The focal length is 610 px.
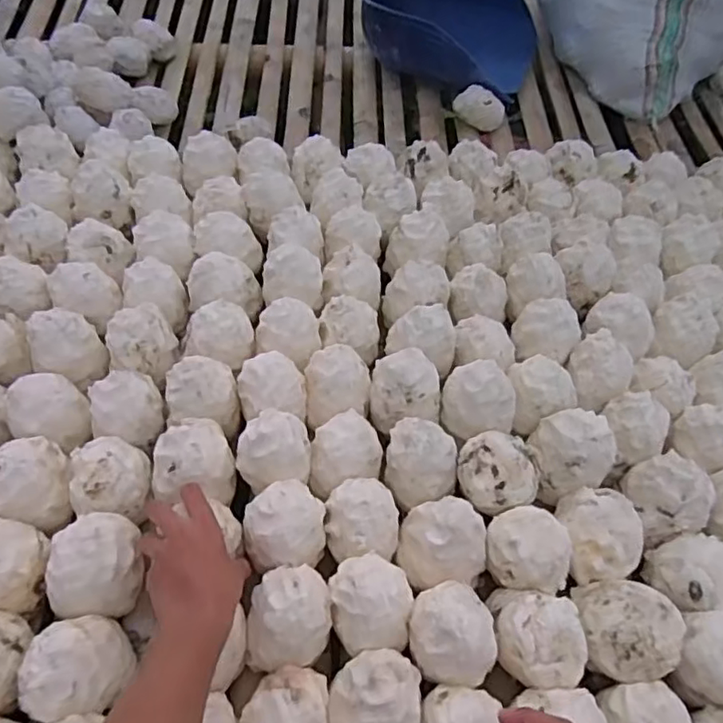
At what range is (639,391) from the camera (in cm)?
74.9

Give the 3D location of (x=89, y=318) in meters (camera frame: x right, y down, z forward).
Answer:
(-0.343, -0.054, 0.767)

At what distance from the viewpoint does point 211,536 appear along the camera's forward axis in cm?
57.1

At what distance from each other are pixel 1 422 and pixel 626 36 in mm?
1156

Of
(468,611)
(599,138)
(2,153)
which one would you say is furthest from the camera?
(599,138)

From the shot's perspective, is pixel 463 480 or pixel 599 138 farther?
pixel 599 138

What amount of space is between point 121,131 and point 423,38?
0.55m

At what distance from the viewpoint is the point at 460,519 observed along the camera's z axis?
610 mm

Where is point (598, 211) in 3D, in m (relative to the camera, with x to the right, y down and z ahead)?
(0.366, -0.231, 0.940)

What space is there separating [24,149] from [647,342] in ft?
3.00

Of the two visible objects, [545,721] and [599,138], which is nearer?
[545,721]

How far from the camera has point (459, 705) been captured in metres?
0.53

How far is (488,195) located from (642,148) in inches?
16.36

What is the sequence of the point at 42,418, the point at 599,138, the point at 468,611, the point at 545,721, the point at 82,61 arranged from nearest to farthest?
the point at 545,721 < the point at 468,611 < the point at 42,418 < the point at 82,61 < the point at 599,138

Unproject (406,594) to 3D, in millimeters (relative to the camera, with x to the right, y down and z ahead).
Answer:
(44, 228, 606)

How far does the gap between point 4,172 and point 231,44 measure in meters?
0.53

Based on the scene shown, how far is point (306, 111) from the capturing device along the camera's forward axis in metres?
1.10

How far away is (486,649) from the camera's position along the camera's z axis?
1.874 ft

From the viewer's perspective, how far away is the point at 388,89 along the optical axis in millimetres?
1151

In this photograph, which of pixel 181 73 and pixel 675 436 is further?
pixel 181 73

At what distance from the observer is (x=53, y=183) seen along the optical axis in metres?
0.87

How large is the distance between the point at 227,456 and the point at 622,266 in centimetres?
58.6

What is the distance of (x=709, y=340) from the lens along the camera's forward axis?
0.79m
